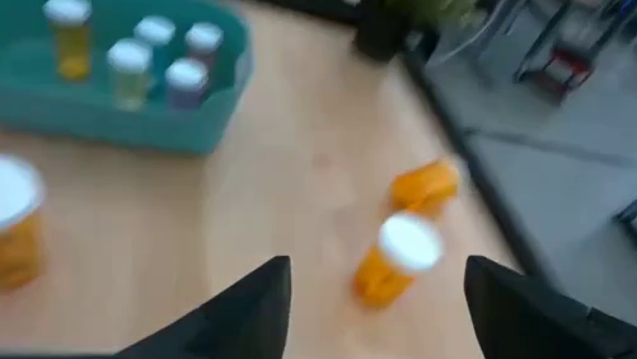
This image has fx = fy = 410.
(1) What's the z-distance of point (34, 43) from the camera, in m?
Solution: 0.376
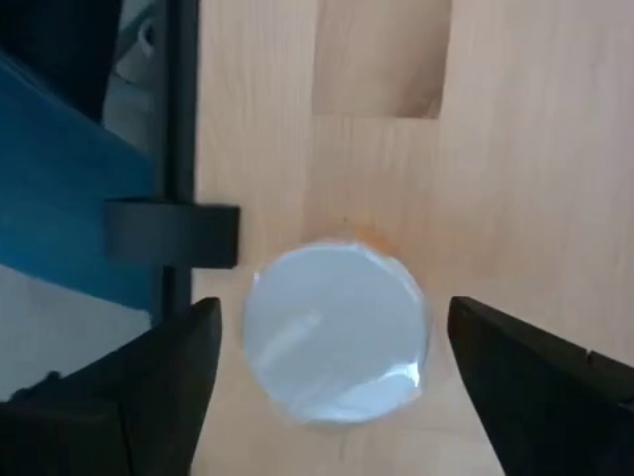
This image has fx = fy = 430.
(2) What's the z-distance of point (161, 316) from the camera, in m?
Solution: 0.181
